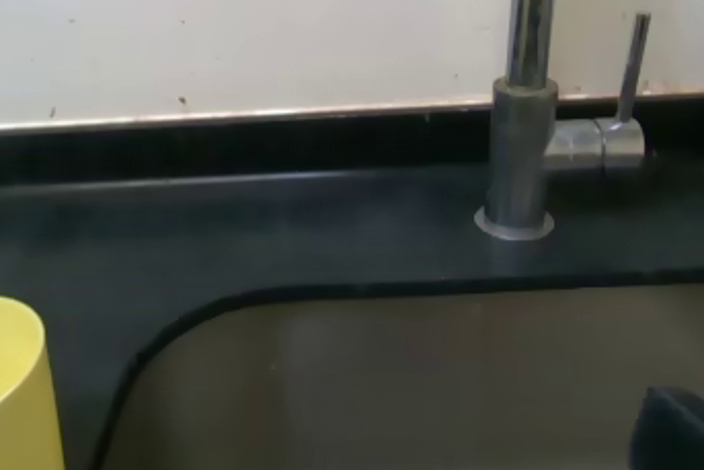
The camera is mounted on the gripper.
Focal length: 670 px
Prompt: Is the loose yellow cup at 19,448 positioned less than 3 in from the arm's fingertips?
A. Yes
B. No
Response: B.

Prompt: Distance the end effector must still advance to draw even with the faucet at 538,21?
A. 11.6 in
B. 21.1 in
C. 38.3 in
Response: A.

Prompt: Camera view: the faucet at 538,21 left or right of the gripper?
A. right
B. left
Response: A.

